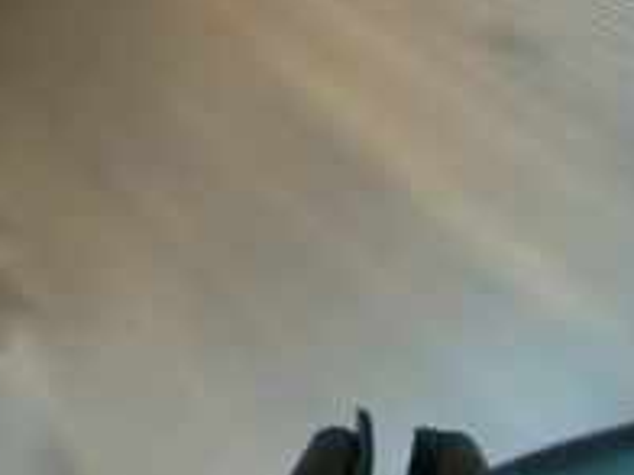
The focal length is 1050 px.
Point x=357, y=92 and point x=234, y=347: which one is nearer to the camera?
point x=357, y=92

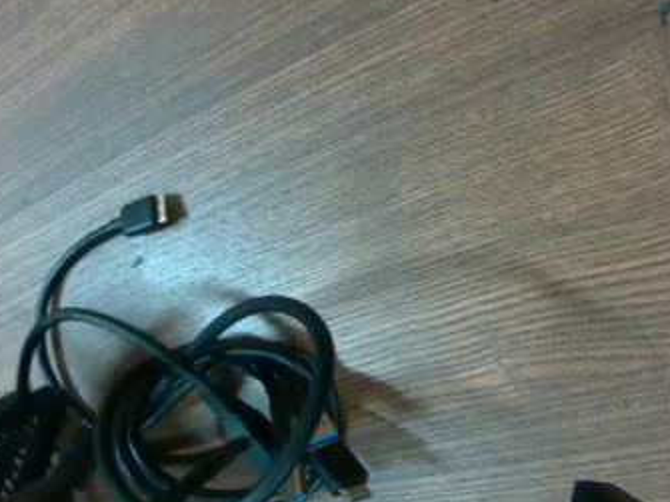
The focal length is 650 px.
Point x=415, y=151 and point x=637, y=85: which one is nearer to the camera?
point x=637, y=85

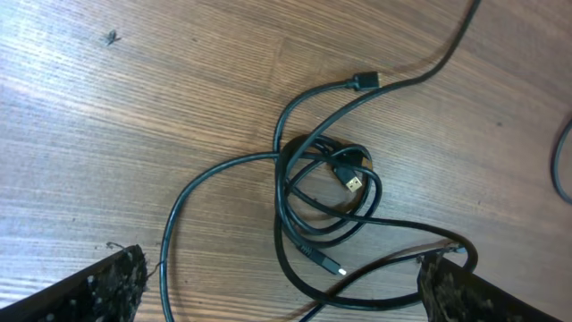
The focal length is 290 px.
Point x=149, y=114 and point x=526, y=34: which one is nearer to the camera?
point x=149, y=114

